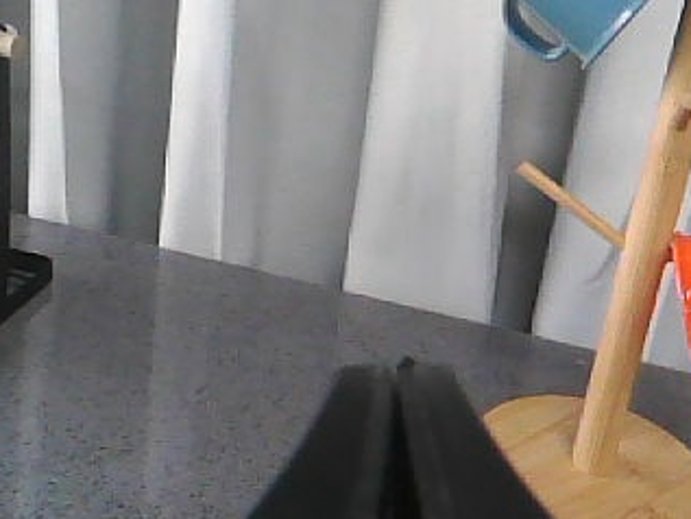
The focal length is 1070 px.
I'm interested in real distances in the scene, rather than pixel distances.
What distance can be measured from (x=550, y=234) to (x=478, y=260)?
53 millimetres

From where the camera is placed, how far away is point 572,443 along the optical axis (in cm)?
58.5

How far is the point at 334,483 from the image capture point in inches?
3.47

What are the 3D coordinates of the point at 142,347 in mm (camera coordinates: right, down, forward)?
(-119, 52, 645)

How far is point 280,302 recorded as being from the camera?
2.331 ft

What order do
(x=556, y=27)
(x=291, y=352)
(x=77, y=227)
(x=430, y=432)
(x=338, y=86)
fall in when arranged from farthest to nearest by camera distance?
(x=77, y=227), (x=338, y=86), (x=291, y=352), (x=556, y=27), (x=430, y=432)

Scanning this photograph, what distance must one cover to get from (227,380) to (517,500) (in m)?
0.548

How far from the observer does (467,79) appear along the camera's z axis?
664mm

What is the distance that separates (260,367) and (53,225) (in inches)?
8.70

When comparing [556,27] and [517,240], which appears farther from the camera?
[517,240]

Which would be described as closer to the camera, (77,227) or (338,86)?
(338,86)

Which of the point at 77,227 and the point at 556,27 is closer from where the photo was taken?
the point at 556,27

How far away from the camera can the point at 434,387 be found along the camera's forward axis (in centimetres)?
10.7

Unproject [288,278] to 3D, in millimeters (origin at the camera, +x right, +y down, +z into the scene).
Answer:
(-39, 13, 752)

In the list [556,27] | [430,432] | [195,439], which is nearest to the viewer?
[430,432]

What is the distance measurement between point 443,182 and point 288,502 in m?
0.618

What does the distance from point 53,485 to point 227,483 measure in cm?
8.2

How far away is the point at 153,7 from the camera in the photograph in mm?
734

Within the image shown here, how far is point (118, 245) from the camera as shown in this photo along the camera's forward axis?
75.6 cm

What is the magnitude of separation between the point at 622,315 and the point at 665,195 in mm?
68

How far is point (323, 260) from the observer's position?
762mm

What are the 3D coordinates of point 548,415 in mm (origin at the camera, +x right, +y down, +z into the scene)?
(114, 87, 608)

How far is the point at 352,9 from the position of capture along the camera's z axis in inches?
27.20
